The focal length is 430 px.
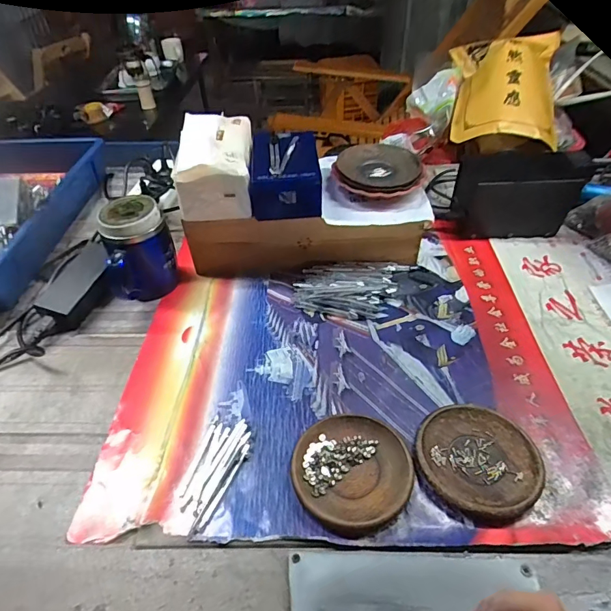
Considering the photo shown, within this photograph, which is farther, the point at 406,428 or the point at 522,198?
the point at 522,198

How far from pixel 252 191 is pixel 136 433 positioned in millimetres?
321

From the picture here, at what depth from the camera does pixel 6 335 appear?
57.6 cm

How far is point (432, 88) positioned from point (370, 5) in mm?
1679

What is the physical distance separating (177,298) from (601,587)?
555 millimetres

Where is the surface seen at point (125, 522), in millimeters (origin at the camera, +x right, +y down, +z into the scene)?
(-167, 200, 401)

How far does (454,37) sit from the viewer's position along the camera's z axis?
1342 millimetres

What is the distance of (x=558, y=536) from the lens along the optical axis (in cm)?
37.7

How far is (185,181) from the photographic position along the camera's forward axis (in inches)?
21.31

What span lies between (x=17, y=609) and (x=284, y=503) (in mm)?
232

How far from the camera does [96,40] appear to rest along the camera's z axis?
2063 millimetres

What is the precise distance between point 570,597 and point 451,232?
502mm

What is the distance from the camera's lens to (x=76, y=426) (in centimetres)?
48.0

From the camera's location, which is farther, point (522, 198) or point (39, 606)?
point (522, 198)

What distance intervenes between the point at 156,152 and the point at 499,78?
25.38 inches

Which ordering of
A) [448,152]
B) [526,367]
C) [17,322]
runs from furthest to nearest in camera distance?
1. [448,152]
2. [17,322]
3. [526,367]

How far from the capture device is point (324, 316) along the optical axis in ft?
1.929

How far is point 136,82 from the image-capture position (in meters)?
1.429

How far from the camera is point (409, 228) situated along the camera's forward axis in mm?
589

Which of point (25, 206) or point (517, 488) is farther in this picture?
point (25, 206)

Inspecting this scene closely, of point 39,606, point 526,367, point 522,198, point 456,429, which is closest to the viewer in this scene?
point 39,606

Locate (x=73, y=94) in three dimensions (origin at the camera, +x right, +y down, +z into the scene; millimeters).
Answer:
(-1161, -1060, 2171)

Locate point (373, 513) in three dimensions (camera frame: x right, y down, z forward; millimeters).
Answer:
(61, 187, 389)
